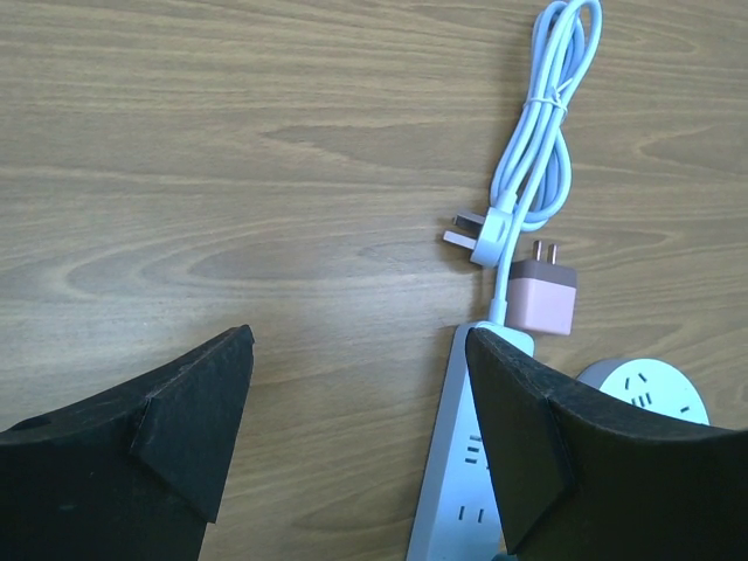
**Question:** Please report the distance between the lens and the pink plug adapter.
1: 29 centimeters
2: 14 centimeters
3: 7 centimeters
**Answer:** 1

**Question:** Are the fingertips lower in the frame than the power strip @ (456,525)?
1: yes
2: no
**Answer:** 2

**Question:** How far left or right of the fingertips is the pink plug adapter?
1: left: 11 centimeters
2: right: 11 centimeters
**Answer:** 2

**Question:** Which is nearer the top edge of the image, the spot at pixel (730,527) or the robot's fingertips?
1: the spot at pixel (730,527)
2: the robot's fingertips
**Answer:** 2

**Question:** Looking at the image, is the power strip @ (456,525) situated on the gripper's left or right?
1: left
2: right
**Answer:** 2

